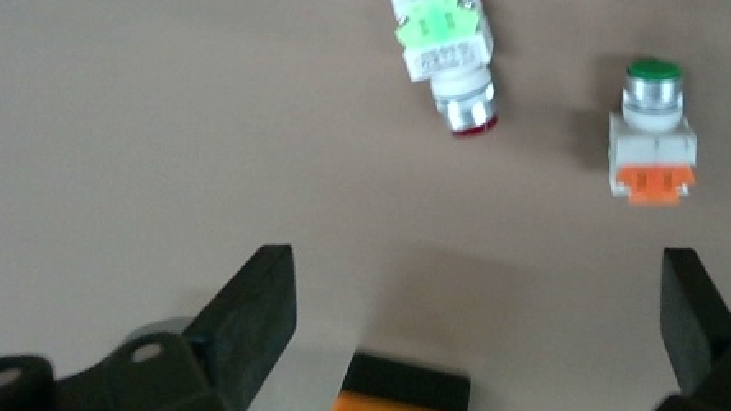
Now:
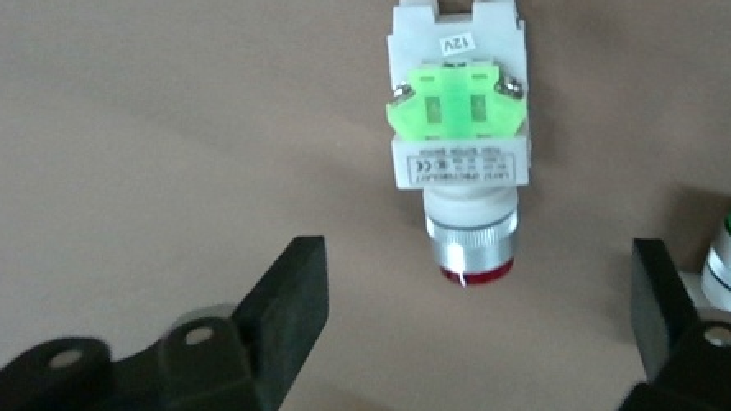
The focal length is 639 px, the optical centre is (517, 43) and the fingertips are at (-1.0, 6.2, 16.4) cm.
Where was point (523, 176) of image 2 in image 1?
[486, 57]
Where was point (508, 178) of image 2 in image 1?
[477, 60]
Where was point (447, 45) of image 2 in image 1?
out of view
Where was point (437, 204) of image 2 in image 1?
[439, 86]
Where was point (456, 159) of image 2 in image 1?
[443, 55]
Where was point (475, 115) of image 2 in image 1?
[449, 25]
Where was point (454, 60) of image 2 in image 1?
out of view
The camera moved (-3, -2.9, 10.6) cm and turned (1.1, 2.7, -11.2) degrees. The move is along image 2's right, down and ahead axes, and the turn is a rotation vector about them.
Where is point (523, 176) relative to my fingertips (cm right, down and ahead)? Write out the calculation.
In image 1: (486, 57)
Lens distortion: small
Corrected for the turn = (486, 57) rotated by (-1.1, -2.7, 11.2) degrees = (453, 60)
Parallax in y = 60 - 176 = -116 px
Pixels from centre = 60 - 43 = 17 px
Depth = (focal length × move down - pixels from centre × move ahead) / parallax = (639 × (-2.9) - 17 × 10.6) / (-116) = (-1853.1 - 180.2) / (-116) = -2033.3 / (-116) = 17.5 cm
Right of the camera = (x - centre x) × depth / focal length = (523 - 517) × 17.5 / 639 = 0.2 cm
Down from the camera = (y - centre y) × depth / focal length = (176 - 43) × 17.5 / 639 = 3.6 cm
Offset = (right, down, depth) - fingertips = (0.2, 3.6, 17.5) - (-1.0, 6.2, 16.4) = (1.2, -2.6, 1.1) cm
Between the fingers? no
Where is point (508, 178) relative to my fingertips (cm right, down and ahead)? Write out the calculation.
In image 1: (477, 60)
Lens distortion: small
Corrected for the turn = (477, 60) rotated by (-1.1, -2.7, 11.2) degrees = (443, 61)
Parallax in y = 61 - 178 = -117 px
Pixels from centre = 61 - 43 = 18 px
Depth = (focal length × move down - pixels from centre × move ahead) / parallax = (639 × (-2.9) - 18 × 10.6) / (-117) = (-1853.1 - 190.8) / (-117) = -2043.9 / (-117) = 17.5 cm
Right of the camera = (x - centre x) × depth / focal length = (508 - 517) × 17.5 / 639 = -0.2 cm
Down from the camera = (y - centre y) × depth / focal length = (178 - 43) × 17.5 / 639 = 3.7 cm
Offset = (right, down, depth) - fingertips = (-0.2, 3.7, 17.5) - (-1.0, 6.2, 16.4) = (0.8, -2.5, 1.1) cm
Between the fingers? no
